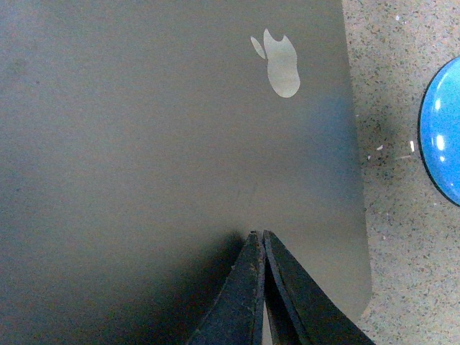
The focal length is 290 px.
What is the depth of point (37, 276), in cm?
6.4
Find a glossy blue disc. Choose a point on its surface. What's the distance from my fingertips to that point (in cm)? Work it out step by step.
Where the fingertips would meet: pixel (253, 240), depth ≈ 10.0 cm
Glossy blue disc: pixel (440, 114), depth ≈ 22.5 cm
Ahead = object depth - fingertip depth = 22.5 - 10.0 = 12.5 cm
Right of the fingertips ≈ 15.8 cm
Down from the fingertips ≈ -7.1 cm
Straight-line distance = √(ahead² + right² + down²) = √(12.5² + 15.8² + (-7.1)²) = 21.4 cm
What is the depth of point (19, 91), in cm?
6.3
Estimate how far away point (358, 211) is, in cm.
20.4
